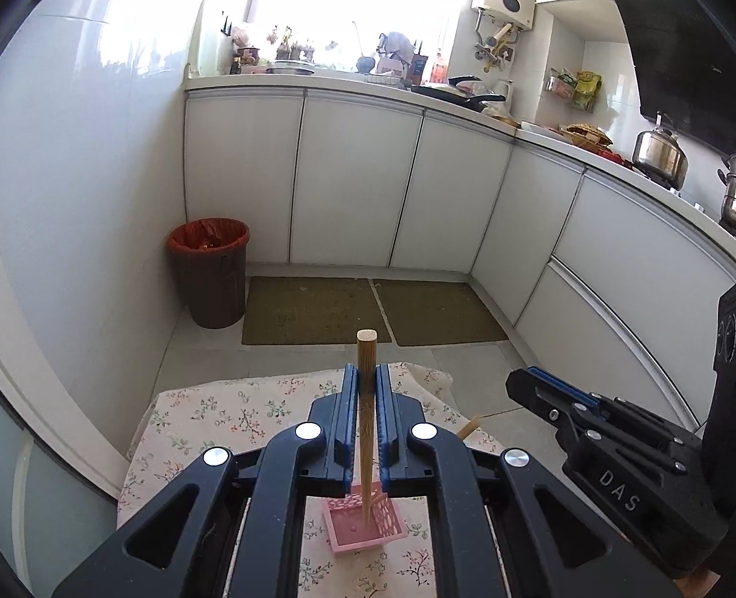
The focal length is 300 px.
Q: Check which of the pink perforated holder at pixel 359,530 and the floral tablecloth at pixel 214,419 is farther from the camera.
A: I'd go with the floral tablecloth.
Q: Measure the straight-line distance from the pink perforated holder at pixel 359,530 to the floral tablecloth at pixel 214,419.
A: Close to 0.27 meters.
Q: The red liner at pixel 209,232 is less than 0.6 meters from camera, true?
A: no
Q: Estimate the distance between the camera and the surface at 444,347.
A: It's 1.02 meters away.
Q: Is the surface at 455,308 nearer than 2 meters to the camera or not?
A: yes
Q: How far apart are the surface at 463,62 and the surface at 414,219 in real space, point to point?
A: Just about 1.03 meters.
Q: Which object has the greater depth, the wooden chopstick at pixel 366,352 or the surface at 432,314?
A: I think the surface at 432,314.
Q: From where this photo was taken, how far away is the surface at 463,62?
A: 1.16 meters or so.
